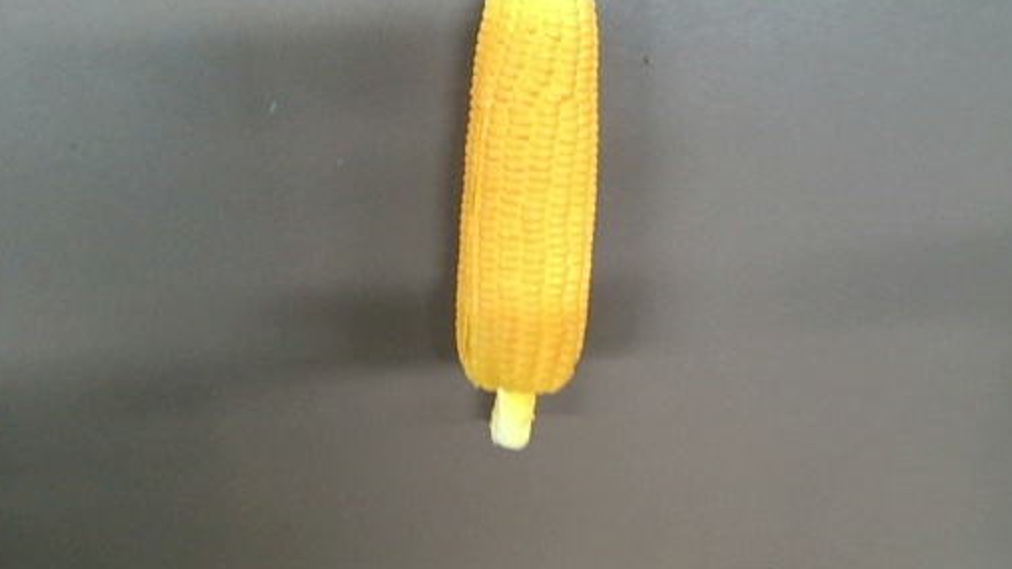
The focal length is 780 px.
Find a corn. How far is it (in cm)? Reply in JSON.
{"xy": [527, 220], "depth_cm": 25.9}
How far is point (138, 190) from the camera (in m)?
0.298
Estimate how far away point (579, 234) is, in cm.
26.7
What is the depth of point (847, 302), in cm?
32.1
